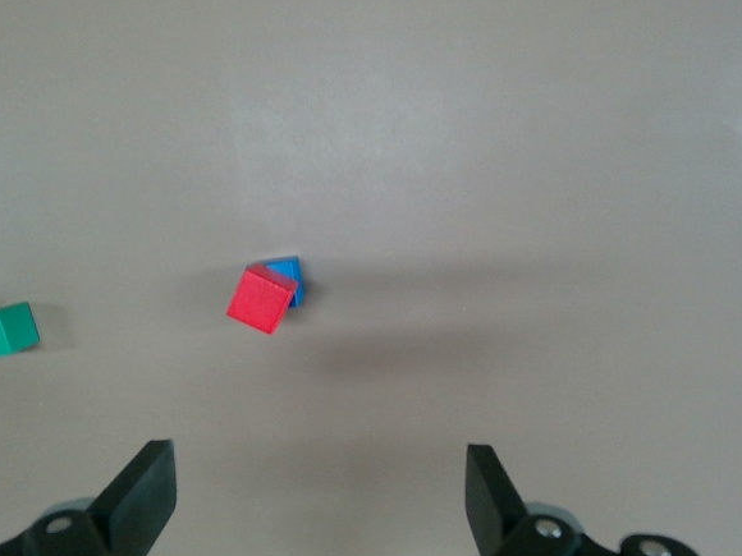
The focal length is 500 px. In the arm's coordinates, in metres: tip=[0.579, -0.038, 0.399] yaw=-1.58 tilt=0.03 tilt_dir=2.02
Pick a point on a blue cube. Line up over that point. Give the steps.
Blue cube: pixel (287, 266)
Going straight down, the gripper lands at: (354, 281)
Gap right in the image ≈ -0.069 m
Gap up in the image ≈ 0.022 m
Image right, in the arm's axes = (cos(yaw), sin(yaw)) = (cos(-1.58), sin(-1.58)) = (-0.009, -1.000)
Image up, in the arm's axes = (-sin(yaw), cos(yaw)) = (1.000, -0.009)
Move = gap right × image right + gap up × image up = -0.069 × (-0.009, -1.000) + 0.022 × (1.000, -0.009) = (0.023, 0.069) m
Target = tip + move = (0.579, -0.038) + (0.023, 0.069) = (0.602, 0.031) m
Length of the move = √(0.023² + 0.069²) = 0.073 m
Already lined up (within 0.02 m)? 0.073 ≥ 0.02, so no
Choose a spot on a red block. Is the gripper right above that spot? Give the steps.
Red block: pixel (265, 292)
Going straight down, the gripper lands at: (354, 281)
Gap right in the image ≈ -0.082 m
Gap up in the image ≈ 0.005 m (as if seen from straight overhead; perspective puts the point's pixel below the landing spot)
Image right, in the arm's axes = (cos(yaw), sin(yaw)) = (cos(-1.58), sin(-1.58)) = (-0.009, -1.000)
Image up, in the arm's axes = (-sin(yaw), cos(yaw)) = (1.000, -0.009)
Move = gap right × image right + gap up × image up = -0.082 × (-0.009, -1.000) + 0.005 × (1.000, -0.009) = (0.006, 0.082) m
Target = tip + move = (0.579, -0.038) + (0.006, 0.082) = (0.585, 0.044) m
Length of the move = √(0.006² + 0.082²) = 0.082 m
Lined up (within 0.02 m)? 0.082 ≥ 0.02, so no
